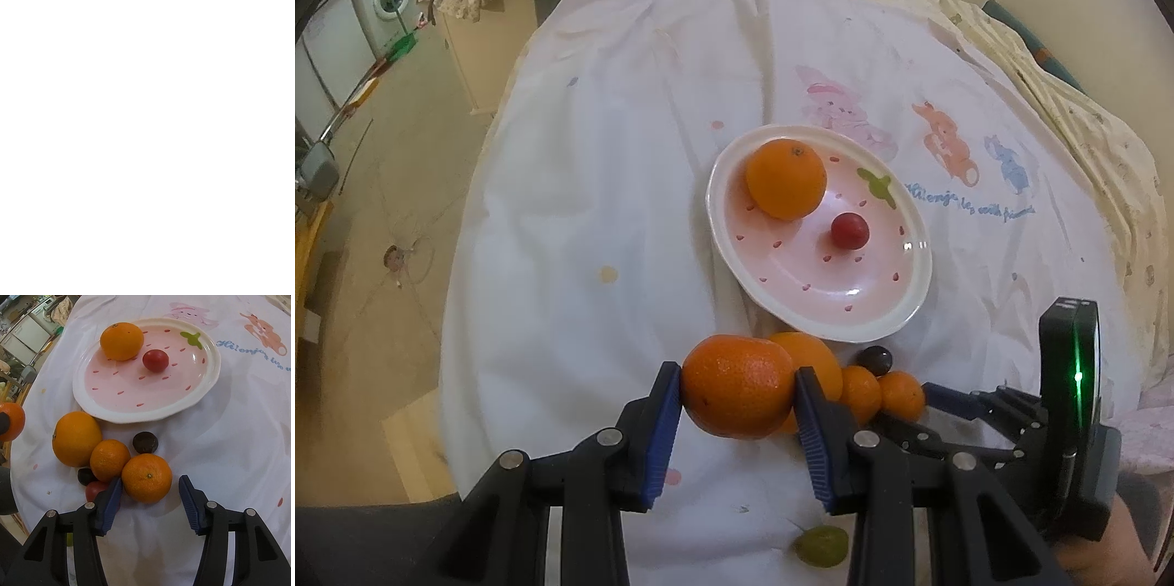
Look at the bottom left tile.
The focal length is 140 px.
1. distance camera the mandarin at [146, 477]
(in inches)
4.1
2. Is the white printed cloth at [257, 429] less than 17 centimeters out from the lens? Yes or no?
Yes
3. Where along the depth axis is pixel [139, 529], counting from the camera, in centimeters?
10.7
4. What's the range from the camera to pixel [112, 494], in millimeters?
90
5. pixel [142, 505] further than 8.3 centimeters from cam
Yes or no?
Yes
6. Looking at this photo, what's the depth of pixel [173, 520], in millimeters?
104
